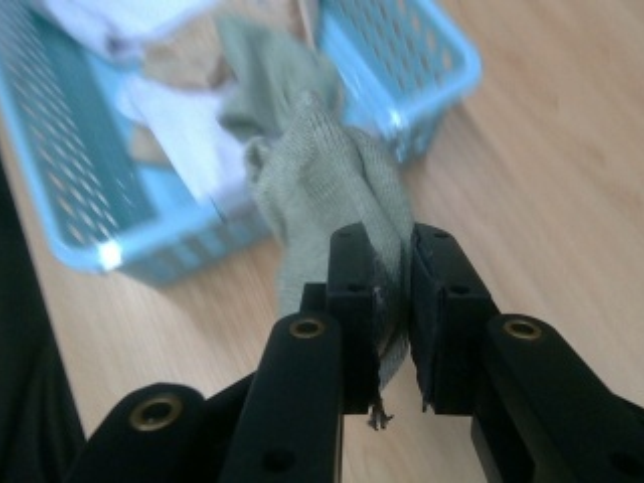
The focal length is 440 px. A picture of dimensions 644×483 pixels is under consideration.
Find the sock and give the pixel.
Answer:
(327, 182)

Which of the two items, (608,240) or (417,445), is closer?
(417,445)

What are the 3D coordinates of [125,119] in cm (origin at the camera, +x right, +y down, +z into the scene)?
(-13.1, -8.2, 29.9)

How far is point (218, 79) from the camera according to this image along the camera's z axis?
27.7cm

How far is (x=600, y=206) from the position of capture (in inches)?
10.59

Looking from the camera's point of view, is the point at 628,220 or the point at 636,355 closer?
the point at 636,355

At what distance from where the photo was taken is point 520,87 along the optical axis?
302mm

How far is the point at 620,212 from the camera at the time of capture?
0.877 feet

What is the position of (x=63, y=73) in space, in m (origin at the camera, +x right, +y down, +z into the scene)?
(-0.179, -0.117, 0.311)

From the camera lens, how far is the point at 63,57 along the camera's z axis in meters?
0.319

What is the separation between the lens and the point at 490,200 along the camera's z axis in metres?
0.272

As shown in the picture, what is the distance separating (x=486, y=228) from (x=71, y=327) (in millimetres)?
249

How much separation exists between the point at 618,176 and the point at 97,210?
1.045 feet

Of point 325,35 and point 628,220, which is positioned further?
point 325,35

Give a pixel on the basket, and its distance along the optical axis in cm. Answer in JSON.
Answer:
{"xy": [71, 202], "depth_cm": 21.1}

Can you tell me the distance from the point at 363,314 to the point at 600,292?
234 mm

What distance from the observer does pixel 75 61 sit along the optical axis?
1.043 ft

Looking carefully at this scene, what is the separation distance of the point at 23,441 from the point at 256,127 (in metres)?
0.237

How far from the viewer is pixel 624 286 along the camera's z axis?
0.822 ft
